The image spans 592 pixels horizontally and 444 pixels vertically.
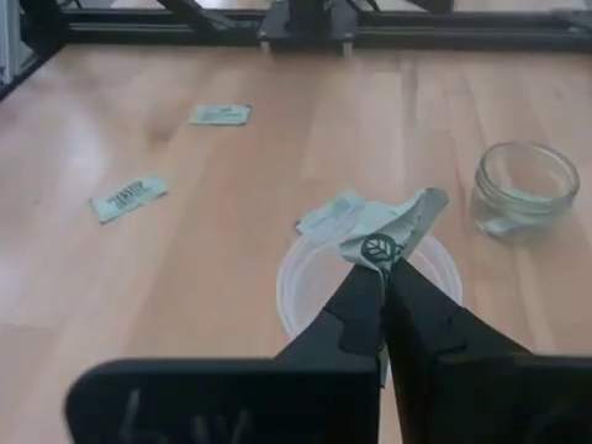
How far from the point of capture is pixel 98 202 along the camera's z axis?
371mm

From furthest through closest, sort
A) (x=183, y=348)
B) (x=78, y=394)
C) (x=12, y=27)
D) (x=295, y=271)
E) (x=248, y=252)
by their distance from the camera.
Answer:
(x=12, y=27)
(x=248, y=252)
(x=183, y=348)
(x=295, y=271)
(x=78, y=394)

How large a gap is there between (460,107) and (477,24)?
0.177 m

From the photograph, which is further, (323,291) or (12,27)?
(12,27)

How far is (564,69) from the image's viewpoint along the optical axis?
0.450m

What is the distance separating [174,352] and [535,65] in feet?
1.637

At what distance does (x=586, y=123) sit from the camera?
380mm

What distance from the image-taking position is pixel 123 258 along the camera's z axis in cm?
32.7

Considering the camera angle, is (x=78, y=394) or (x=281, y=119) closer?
(x=78, y=394)

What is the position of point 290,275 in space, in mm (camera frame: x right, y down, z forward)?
(-3, 32, 242)

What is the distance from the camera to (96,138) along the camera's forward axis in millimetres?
439

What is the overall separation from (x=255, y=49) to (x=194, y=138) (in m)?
0.194

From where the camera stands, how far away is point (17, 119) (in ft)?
1.571

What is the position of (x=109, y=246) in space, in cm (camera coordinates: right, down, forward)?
(-15.0, 1.9, 33.7)

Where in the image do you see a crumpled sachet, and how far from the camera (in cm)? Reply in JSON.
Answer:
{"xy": [387, 227], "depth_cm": 10.4}

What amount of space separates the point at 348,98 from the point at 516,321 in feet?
0.970

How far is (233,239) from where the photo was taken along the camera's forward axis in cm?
32.8

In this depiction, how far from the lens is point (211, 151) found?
0.407 m
